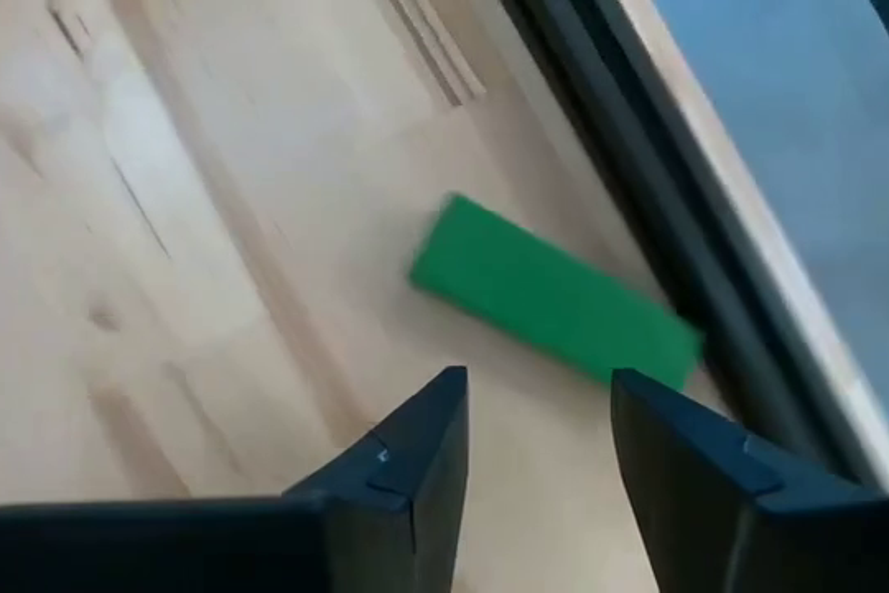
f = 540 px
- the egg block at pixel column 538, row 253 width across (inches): no egg block in this image
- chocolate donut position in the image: not visible
- camera range to the black rail at pixel column 674, row 247 (inches): 6
